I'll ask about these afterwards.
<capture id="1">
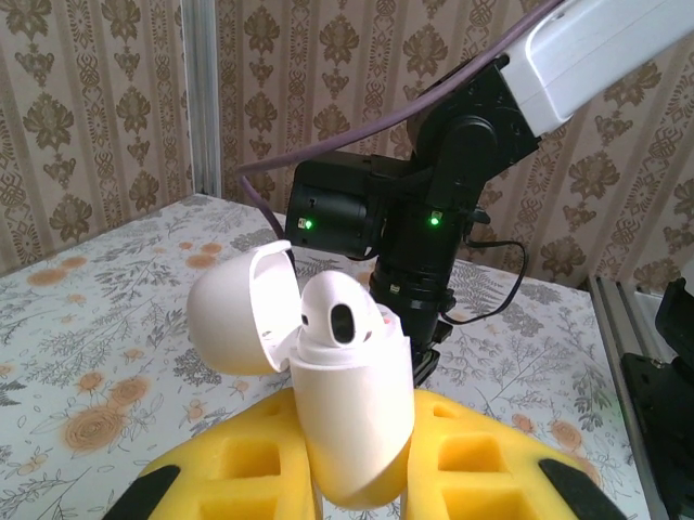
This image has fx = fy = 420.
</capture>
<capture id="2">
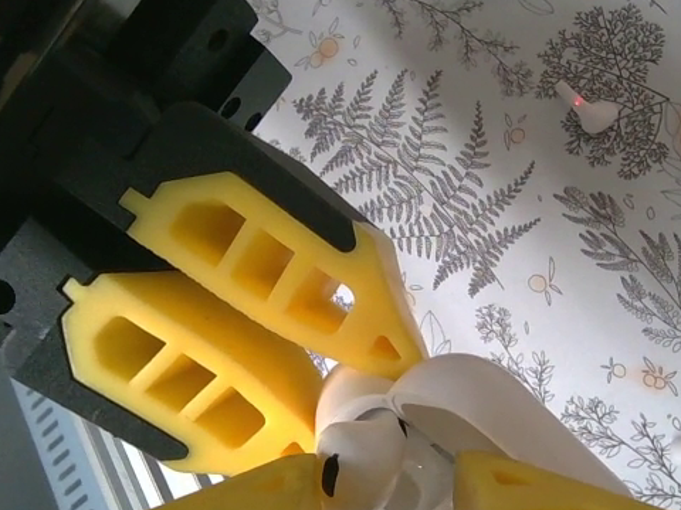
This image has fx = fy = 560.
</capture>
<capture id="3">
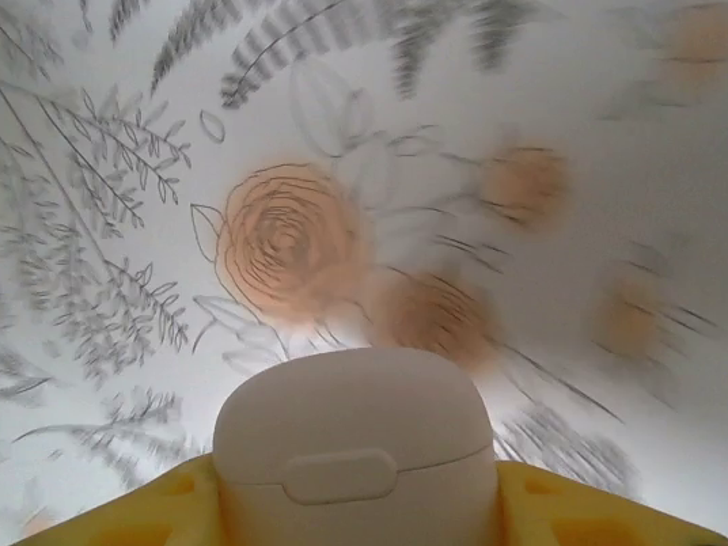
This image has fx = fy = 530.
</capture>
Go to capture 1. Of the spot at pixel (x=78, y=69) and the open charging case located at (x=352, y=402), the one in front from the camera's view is the open charging case located at (x=352, y=402).
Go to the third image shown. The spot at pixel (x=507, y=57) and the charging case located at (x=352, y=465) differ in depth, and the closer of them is the charging case located at (x=352, y=465).
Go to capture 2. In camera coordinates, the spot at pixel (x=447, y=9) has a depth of 0.29 m.
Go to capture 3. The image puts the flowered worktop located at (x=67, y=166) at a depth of 0.15 m.
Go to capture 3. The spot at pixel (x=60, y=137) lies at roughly 0.15 m from the camera.
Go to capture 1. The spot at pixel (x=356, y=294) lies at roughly 0.07 m from the camera.
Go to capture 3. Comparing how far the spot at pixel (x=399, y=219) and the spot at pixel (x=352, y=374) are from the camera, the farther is the spot at pixel (x=399, y=219).
